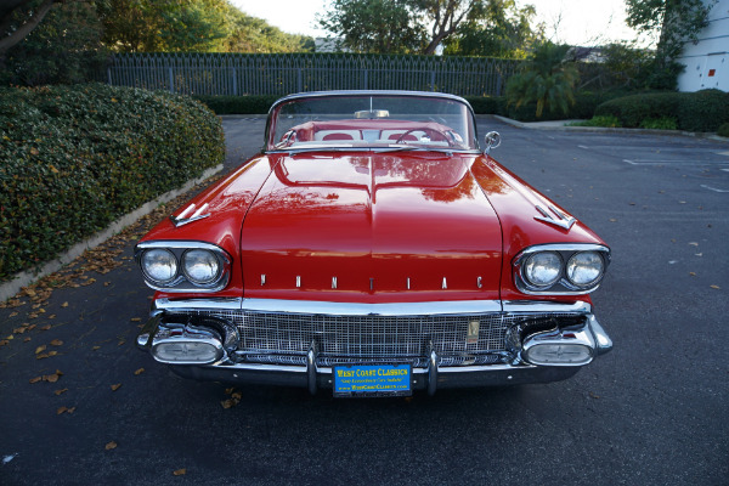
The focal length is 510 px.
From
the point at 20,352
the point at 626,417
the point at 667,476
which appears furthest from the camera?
the point at 20,352

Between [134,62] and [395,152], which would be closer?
[395,152]

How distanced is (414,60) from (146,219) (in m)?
15.6

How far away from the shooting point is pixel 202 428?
8.00 feet

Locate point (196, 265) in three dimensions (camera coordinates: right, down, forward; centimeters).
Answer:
(-71, 9, 215)

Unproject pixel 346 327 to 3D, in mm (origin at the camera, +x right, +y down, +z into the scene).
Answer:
(-74, 354, 2139)

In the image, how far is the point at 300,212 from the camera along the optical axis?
2.27m

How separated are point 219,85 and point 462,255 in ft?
62.4

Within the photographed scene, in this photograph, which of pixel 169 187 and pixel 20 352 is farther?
pixel 169 187

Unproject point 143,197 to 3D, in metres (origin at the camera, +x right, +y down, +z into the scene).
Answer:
(-2.44, -0.50, 5.64)

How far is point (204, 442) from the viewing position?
2.34 meters

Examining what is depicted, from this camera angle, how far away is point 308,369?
2100 millimetres

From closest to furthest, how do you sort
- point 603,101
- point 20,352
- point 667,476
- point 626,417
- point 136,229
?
point 667,476 < point 626,417 < point 20,352 < point 136,229 < point 603,101

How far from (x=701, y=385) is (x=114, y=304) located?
382 centimetres

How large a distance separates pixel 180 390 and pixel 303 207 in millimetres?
1261

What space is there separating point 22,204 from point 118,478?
2.46 meters

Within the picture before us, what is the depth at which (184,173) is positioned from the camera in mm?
6809

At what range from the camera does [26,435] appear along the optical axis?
236 cm

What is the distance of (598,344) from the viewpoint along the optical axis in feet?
7.22

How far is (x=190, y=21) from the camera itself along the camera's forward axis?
22.1 metres

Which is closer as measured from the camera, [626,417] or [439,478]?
[439,478]

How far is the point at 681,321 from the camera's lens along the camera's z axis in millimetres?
3539

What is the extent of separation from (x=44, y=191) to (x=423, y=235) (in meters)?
3.23
